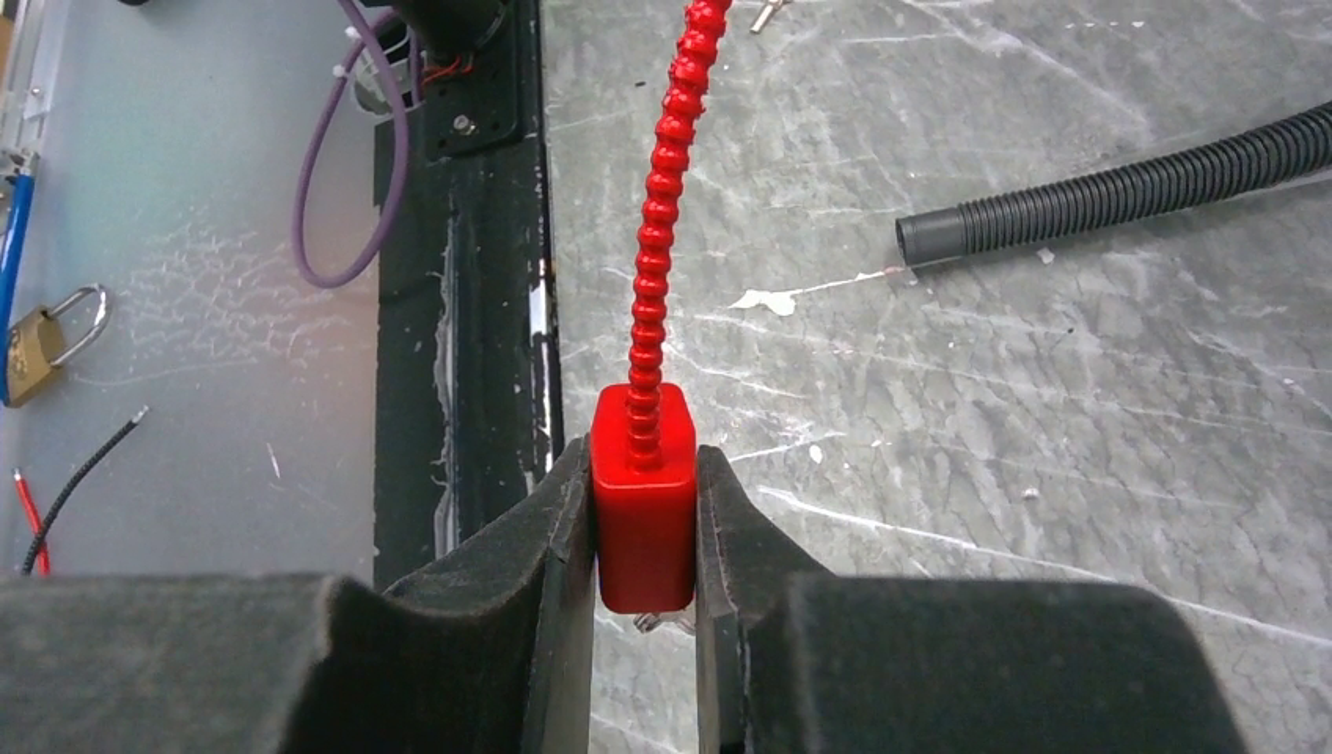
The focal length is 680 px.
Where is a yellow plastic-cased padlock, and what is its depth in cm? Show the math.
Location: (40, 354)
Edges: (25, 317), (68, 359)
Apparent size = sqrt((68 - 25)^2 + (359 - 317)^2) = 60 px
True size ≈ 4.9 cm
Distance = focal length * true size / apparent size = 680 * 4.9 / 60 = 55.5 cm
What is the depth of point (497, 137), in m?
0.432
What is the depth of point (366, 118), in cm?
48.4
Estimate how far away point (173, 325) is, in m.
0.497
